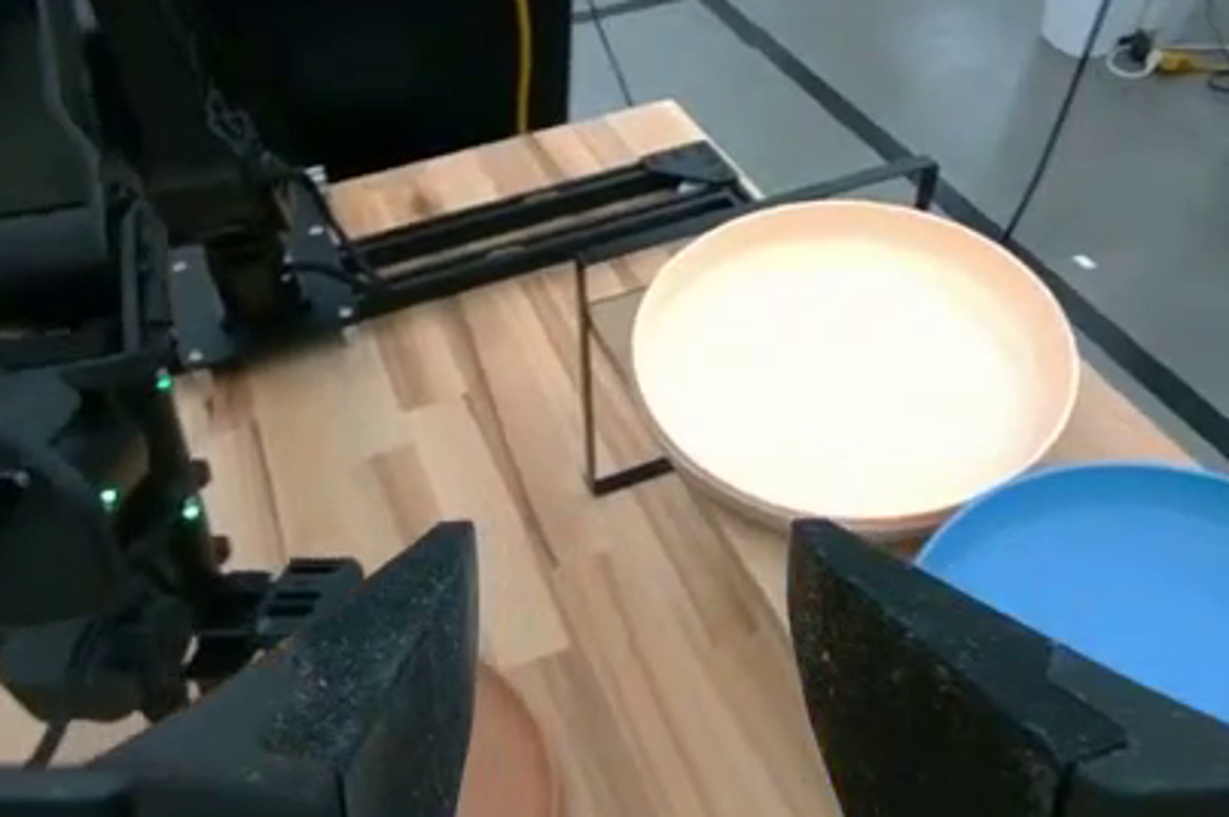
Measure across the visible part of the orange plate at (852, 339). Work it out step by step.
Real size ≈ 18.8 cm
Edge pixels: (636, 336), (1075, 395)
Size in the image = √((1075 − 636)² + (395 − 336)²) = 443 px
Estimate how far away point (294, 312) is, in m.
0.708
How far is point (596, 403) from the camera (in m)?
0.666
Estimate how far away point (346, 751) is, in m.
0.061
